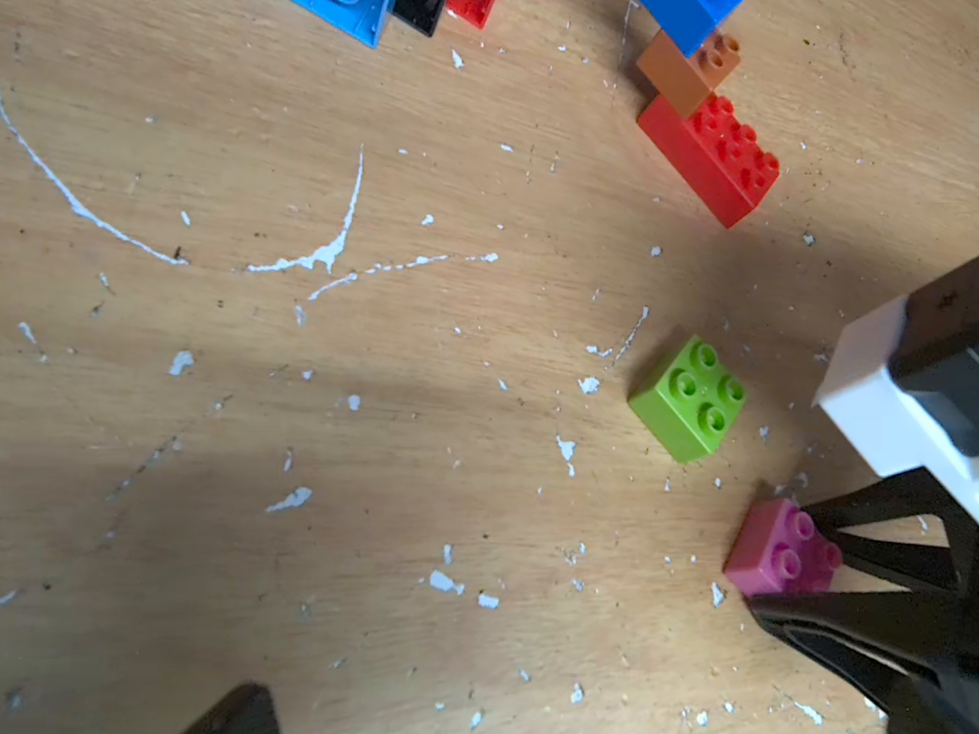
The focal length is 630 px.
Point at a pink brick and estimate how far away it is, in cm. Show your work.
Pixel: (785, 561)
Endpoints: (768, 593), (806, 515)
Span in the image = sqrt((806 - 768)**2 + (593 - 515)**2) = 87 px
Physical span ~ 3.1 cm
Distance from the camera = focal length * physical span / span in the image = 630 * 3.1 / 87 = 22.4 cm
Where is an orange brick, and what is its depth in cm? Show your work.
Pixel: (686, 79)
Endpoints: (660, 31), (716, 87)
Span in the image = sqrt((716 - 660)**2 + (87 - 31)**2) = 79 px
Physical span ~ 3.1 cm
Distance from the camera = focal length * physical span / span in the image = 630 * 3.1 / 79 = 24.7 cm
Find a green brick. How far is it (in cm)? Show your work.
Pixel: (692, 402)
Endpoints: (657, 437), (727, 372)
Span in the image = sqrt((727 - 657)**2 + (437 - 372)**2) = 96 px
Physical span ~ 3.6 cm
Distance from the camera = focal length * physical span / span in the image = 630 * 3.6 / 96 = 23.6 cm
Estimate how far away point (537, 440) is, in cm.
21.7
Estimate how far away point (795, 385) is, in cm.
28.7
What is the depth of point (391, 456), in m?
0.192
